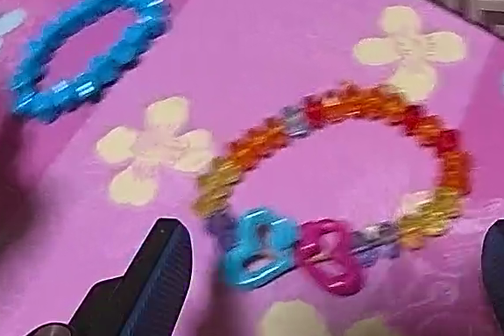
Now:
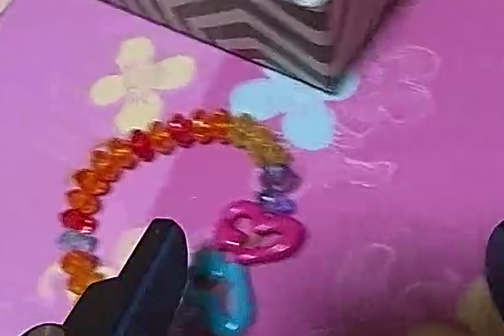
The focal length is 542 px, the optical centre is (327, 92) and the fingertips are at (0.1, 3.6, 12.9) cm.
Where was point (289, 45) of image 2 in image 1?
out of view
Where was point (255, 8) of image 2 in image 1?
out of view
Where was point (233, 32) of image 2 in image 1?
out of view
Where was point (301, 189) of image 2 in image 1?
out of view
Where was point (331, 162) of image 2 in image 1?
out of view
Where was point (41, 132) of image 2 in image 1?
[296, 81]
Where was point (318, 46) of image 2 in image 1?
out of view
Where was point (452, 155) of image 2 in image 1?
out of view
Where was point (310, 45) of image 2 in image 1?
out of view
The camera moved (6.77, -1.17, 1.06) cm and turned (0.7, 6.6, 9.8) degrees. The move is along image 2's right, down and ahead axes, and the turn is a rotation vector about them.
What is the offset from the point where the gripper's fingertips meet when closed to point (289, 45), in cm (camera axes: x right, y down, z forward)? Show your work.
In image 1: out of view, so can't triangulate
Depth ≈ 15.0 cm
Right of the camera = (x - centre x) · depth / focal length = (289 - 327) · 15.0 / 542 = -1.1 cm
Down from the camera = (y - centre y) · depth / focal length = (45 - 92) · 15.0 / 542 = -1.3 cm
Offset = (right, down, depth) - fingertips = (-1.1, -1.3, 15.0) - (0.1, 3.6, 12.9) = (-1.2, -4.9, 2.1) cm
If I closed now, would that point be between the fingertips? no
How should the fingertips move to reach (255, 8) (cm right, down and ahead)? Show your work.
In image 1: out of view, so can't triangulate
Depth ≈ 14.4 cm
Right of the camera = (x - centre x) · depth / focal length = (255 - 327) · 14.4 / 542 = -1.9 cm
Down from the camera = (y - centre y) · depth / focal length = (8 - 92) · 14.4 / 542 = -2.2 cm
Offset = (right, down, depth) - fingertips = (-1.9, -2.2, 14.4) - (0.1, 3.6, 12.9) = (-2.0, -5.8, 1.5) cm
If I closed now, would that point be between the fingertips? no
